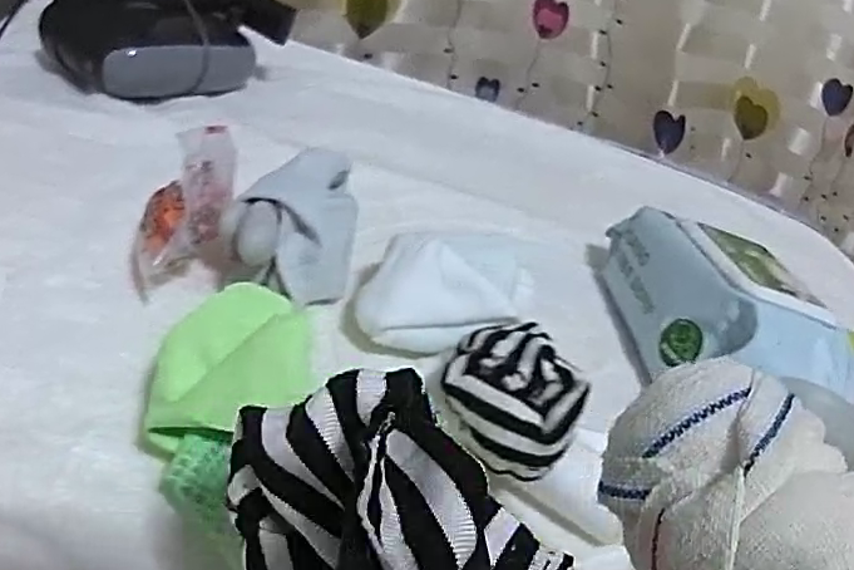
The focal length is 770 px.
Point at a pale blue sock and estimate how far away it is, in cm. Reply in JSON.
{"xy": [300, 217], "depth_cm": 30.3}
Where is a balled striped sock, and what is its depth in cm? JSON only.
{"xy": [517, 394], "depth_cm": 24.5}
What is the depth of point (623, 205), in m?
0.546
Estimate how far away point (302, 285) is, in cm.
31.1
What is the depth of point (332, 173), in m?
0.336
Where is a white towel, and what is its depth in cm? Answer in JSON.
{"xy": [750, 525], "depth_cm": 12.0}
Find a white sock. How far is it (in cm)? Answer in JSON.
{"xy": [442, 293], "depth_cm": 30.3}
